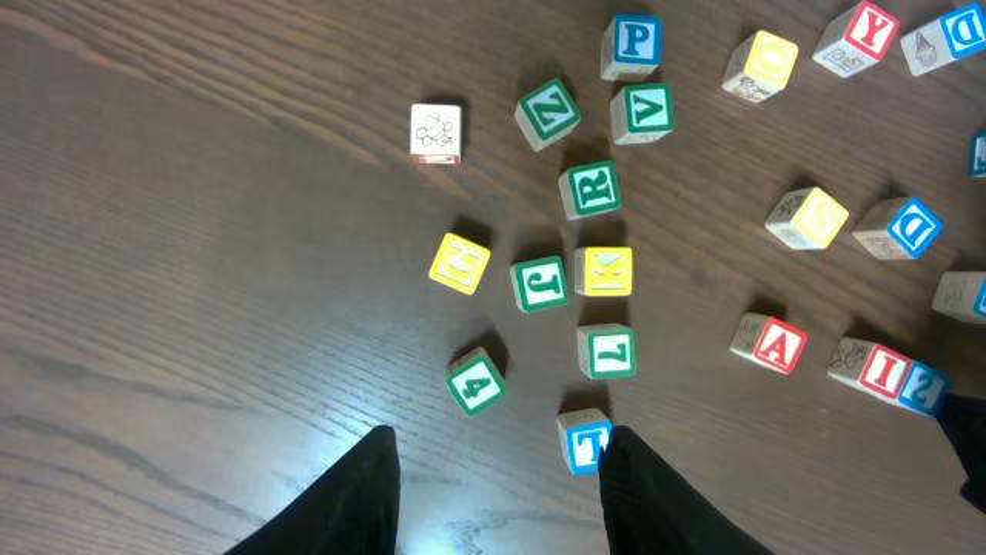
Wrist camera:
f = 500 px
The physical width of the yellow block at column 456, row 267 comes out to 0.030 m.
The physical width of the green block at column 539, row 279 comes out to 0.032 m.
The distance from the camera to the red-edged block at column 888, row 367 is 0.327 m.
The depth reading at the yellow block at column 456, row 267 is 0.306 m.
